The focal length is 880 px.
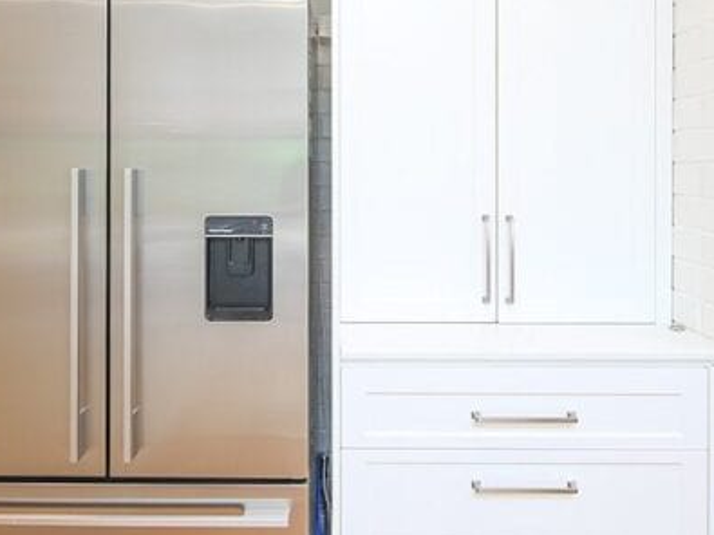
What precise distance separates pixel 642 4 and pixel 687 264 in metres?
0.67

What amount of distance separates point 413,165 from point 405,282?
31cm

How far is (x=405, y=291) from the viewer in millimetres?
2346

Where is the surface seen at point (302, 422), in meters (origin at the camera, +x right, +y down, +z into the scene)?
(-0.12, 0.33, 1.97)

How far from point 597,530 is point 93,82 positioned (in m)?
1.49

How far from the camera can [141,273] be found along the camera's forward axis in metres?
1.91

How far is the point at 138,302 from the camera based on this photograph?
1918 millimetres

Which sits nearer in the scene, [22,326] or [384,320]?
[22,326]

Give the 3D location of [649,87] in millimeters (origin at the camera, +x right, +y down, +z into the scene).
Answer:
(752, -468, 2262)

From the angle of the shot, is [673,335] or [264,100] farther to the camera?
[673,335]

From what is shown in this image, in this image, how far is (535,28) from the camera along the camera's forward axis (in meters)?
2.25

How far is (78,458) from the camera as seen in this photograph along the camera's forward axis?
196cm

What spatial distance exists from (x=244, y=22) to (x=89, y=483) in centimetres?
106

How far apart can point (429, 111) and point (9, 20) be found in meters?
1.05

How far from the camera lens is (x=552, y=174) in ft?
7.54

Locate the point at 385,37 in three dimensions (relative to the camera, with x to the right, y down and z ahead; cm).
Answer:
(7, -61, 226)

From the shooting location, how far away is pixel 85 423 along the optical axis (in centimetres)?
195

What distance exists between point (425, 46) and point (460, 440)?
98 cm

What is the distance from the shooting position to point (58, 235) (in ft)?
6.19

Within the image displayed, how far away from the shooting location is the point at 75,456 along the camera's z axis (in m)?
1.95
